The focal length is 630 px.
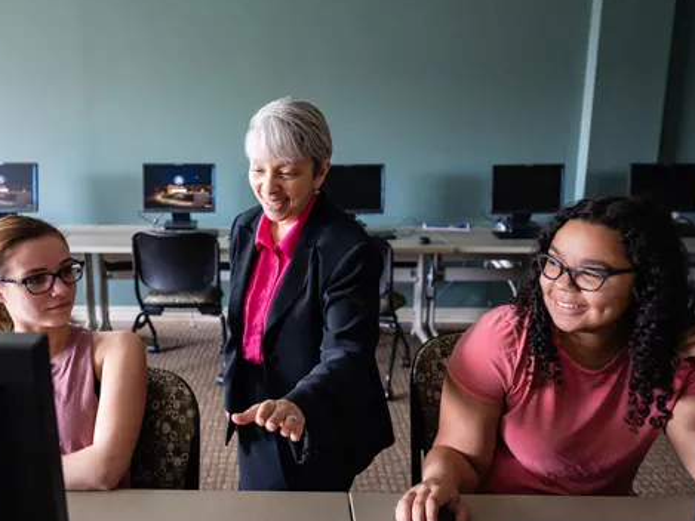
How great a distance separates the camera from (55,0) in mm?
4113

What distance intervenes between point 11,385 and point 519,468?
3.45ft

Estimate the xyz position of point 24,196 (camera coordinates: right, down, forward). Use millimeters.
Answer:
(-2186, -437, 4093)

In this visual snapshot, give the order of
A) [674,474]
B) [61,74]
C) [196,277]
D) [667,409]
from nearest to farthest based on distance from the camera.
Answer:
[667,409] < [674,474] < [196,277] < [61,74]

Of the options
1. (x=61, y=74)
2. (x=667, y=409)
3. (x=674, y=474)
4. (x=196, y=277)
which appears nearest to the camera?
(x=667, y=409)

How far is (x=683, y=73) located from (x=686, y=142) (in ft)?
1.53

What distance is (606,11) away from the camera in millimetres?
4250

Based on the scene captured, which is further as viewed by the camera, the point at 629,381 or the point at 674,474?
the point at 674,474

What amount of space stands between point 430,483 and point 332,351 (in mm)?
340

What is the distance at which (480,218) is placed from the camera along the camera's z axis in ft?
15.3

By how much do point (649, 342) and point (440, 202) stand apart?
3.46 meters

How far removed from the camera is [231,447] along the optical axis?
283 centimetres

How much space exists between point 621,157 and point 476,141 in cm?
94

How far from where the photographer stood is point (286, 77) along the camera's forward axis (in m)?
4.37

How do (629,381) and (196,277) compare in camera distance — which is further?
(196,277)

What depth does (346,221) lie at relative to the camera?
4.68 feet

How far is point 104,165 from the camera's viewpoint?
14.3 feet

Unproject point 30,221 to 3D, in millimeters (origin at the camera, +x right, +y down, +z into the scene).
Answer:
(-692, -86, 1321)

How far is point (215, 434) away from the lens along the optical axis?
2945mm

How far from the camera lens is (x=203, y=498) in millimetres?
1095

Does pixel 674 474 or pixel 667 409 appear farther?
pixel 674 474

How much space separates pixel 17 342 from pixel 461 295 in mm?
4426

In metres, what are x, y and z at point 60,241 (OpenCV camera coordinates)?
(-0.62, -0.04, 1.31)
